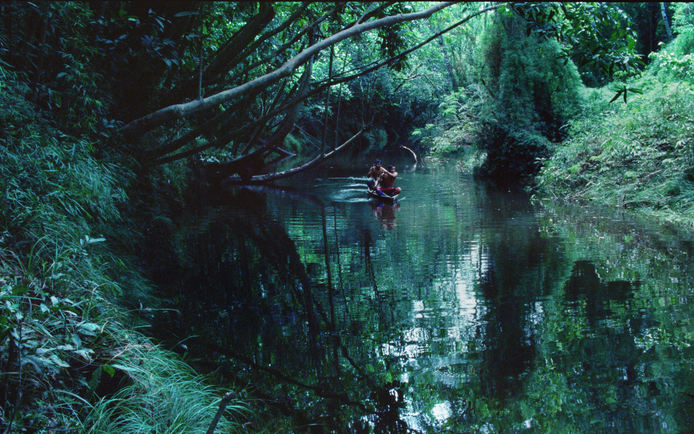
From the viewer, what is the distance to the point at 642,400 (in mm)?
3475

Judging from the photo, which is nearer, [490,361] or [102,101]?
[490,361]

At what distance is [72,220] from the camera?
4664mm

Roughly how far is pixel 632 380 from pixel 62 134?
18.9ft

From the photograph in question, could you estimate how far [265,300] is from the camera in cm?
583

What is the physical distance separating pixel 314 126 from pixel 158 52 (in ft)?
96.7

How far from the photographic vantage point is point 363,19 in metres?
6.36

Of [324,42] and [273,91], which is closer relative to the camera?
[324,42]

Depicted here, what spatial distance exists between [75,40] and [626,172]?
11724 millimetres

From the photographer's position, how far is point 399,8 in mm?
7711

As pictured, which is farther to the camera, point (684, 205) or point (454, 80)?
point (454, 80)

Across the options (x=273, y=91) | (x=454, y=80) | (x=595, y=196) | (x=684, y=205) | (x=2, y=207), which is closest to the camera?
(x=2, y=207)

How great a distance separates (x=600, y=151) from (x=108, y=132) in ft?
39.8

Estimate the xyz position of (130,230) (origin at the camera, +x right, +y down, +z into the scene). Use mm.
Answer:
(-2738, 165, 6090)

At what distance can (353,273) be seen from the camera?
22.8ft

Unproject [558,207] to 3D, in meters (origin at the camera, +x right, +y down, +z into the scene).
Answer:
(5.40, -0.24, 12.27)

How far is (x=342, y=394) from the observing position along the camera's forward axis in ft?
12.3

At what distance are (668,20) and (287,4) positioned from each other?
74.5ft

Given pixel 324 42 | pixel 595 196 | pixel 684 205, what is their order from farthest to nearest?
pixel 595 196 > pixel 684 205 > pixel 324 42

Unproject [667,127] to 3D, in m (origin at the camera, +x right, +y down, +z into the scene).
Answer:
(7.36, -2.05, 11.03)

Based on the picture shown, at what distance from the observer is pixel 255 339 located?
185 inches

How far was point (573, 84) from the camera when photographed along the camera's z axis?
1775 cm

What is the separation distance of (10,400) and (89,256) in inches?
83.7
